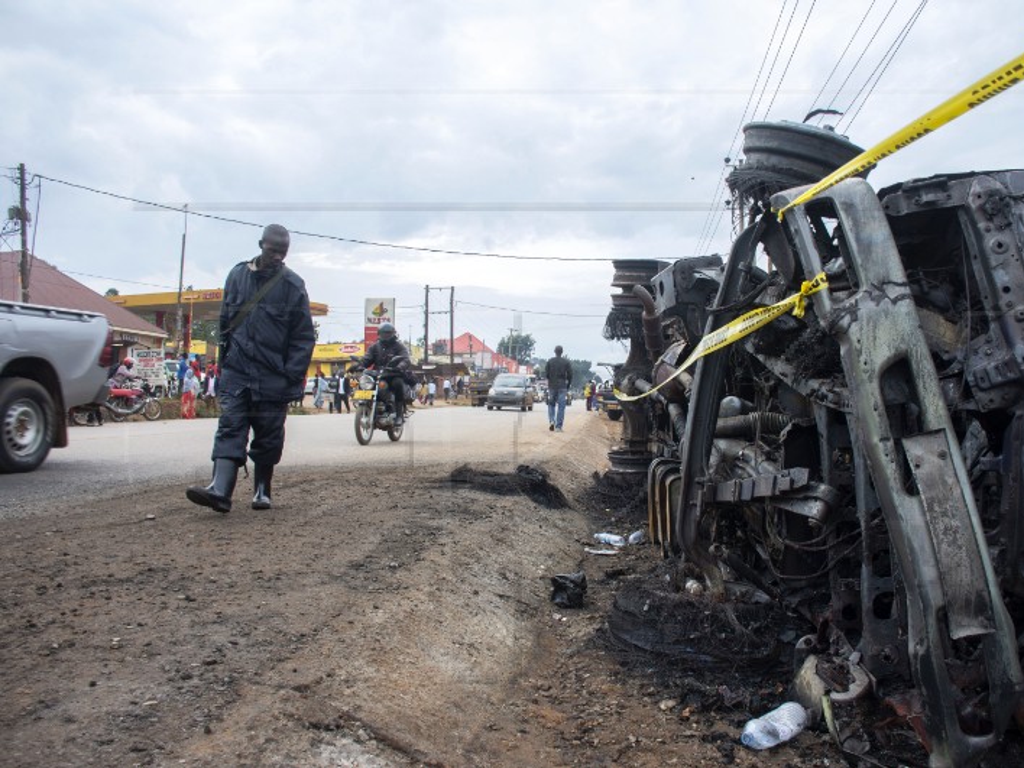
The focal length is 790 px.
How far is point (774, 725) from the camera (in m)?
2.957
